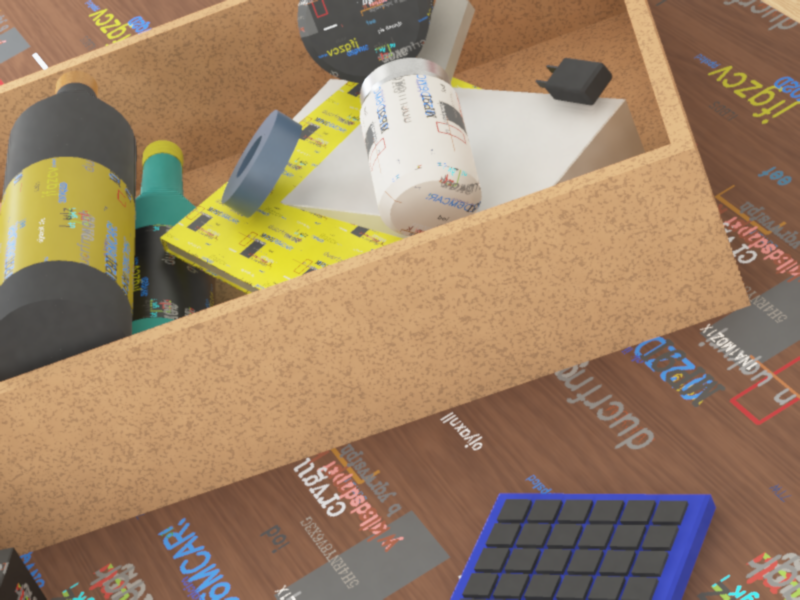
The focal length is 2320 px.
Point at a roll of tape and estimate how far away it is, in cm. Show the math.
Pixel: (261, 164)
Opposite edges: (234, 210), (289, 118)
Apparent span = √((289 − 234)² + (210 − 118)²) = 107 px
True span ≈ 6.9 cm
Distance = focal length × true span ÷ apparent span = 2320 × 6.9 ÷ 107 = 149.6 cm
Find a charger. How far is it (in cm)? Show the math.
Pixel: (577, 81)
Opposite edges: (570, 101), (576, 59)
Apparent span = √((576 − 570)² + (101 − 59)²) = 42 px
True span ≈ 2.9 cm
Distance = focal length × true span ÷ apparent span = 2320 × 2.9 ÷ 42 = 160.2 cm
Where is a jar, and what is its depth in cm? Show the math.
Pixel: (417, 147)
Opposite edges: (368, 156), (466, 132)
Apparent span = √((466 − 368)² + (156 − 132)²) = 101 px
True span ≈ 6.2 cm
Distance = focal length × true span ÷ apparent span = 2320 × 6.2 ÷ 101 = 142.4 cm
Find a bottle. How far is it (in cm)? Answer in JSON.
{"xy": [66, 229], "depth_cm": 144.4}
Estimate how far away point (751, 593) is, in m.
1.209
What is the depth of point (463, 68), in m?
1.734
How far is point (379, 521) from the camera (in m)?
1.366
